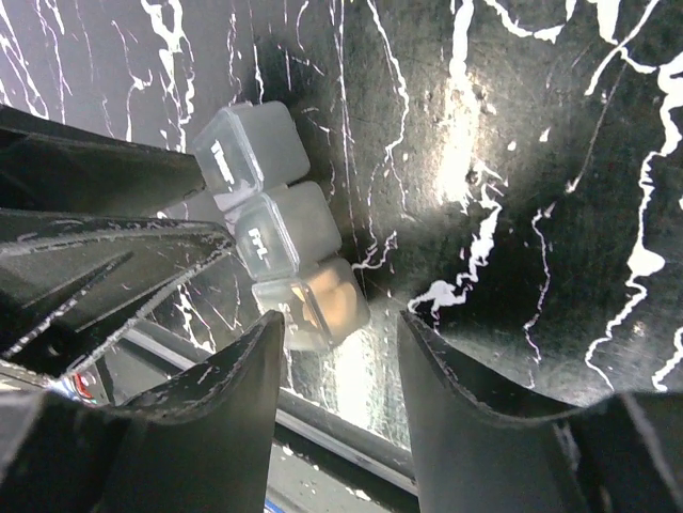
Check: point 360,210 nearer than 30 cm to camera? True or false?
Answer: true
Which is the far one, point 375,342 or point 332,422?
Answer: Point 332,422, it's more distant.
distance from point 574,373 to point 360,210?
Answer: It's about 8.4 cm.
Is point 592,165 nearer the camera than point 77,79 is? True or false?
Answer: true
